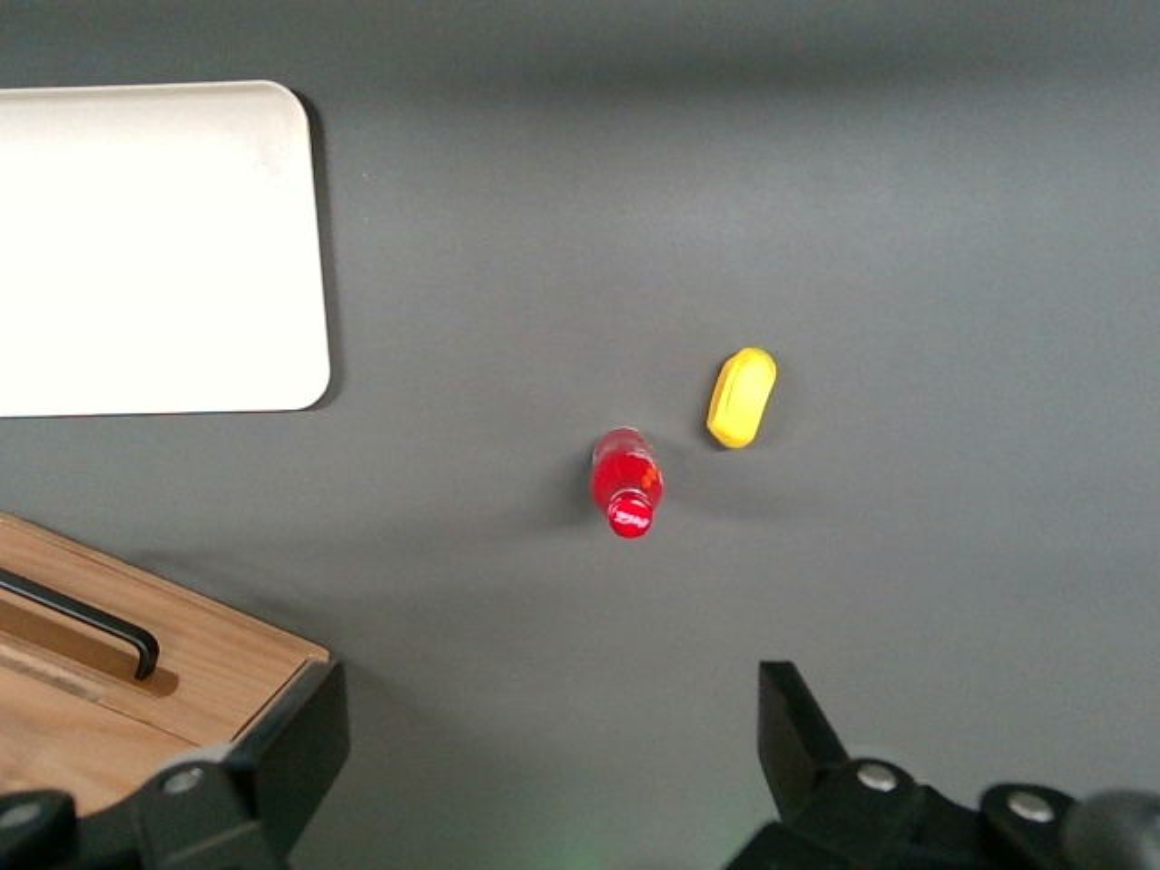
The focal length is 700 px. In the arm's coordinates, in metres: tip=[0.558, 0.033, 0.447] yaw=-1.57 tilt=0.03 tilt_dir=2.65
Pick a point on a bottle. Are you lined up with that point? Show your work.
Bottle: at (626, 472)
Spot straight below the gripper: (587, 414)
Gap right in the image ≈ 0.030 m
Gap up in the image ≈ -0.026 m
Image right, in the arm's axes = (cos(yaw), sin(yaw)) = (cos(-1.57), sin(-1.57)) = (0.001, -1.000)
Image up, in the arm's axes = (-sin(yaw), cos(yaw)) = (1.000, 0.001)
Move = gap right × image right + gap up × image up = 0.030 × (0.001, -1.000) + (-0.026) × (1.000, 0.001) = (-0.026, -0.030) m
New position = tip + move = (0.558, 0.033) + (-0.026, -0.030) = (0.532, 0.003) m
Distance to move = √((-0.026)² + (-0.030)²) = 0.040 m
Lined up (within 0.02 m)? 0.040 ≥ 0.02, so no
